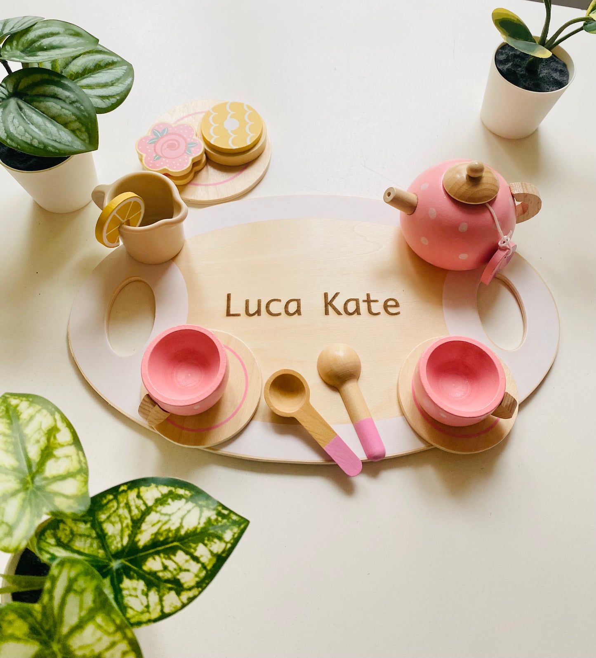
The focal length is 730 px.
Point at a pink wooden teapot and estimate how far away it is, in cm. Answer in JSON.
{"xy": [463, 215], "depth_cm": 53.4}
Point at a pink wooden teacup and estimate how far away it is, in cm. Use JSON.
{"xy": [461, 383], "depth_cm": 52.7}
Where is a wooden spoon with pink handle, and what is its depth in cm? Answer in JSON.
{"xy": [350, 393], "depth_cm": 52.6}
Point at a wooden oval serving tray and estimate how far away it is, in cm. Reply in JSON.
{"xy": [308, 311], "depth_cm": 56.5}
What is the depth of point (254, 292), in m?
0.571
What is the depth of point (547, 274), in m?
0.595
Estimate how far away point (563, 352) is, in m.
0.566
